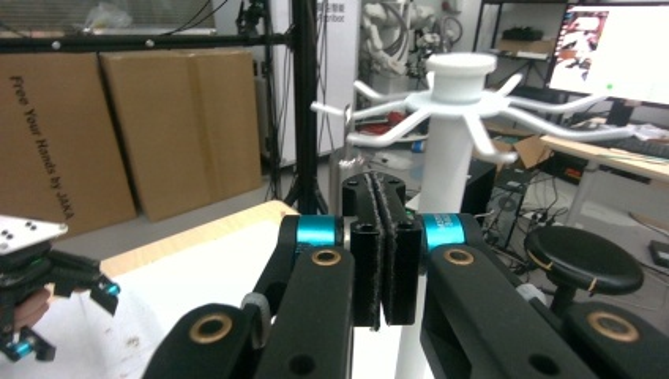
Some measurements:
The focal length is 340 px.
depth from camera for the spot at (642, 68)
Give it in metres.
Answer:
1.32
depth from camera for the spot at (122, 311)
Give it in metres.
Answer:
0.56
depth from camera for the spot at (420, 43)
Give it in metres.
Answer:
3.06
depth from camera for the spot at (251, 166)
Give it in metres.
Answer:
2.27
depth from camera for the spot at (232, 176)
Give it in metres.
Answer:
2.20
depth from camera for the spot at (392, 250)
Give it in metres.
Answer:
0.08
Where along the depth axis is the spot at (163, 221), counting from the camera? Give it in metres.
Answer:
1.97
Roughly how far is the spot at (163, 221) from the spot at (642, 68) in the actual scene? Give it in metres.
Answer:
2.37
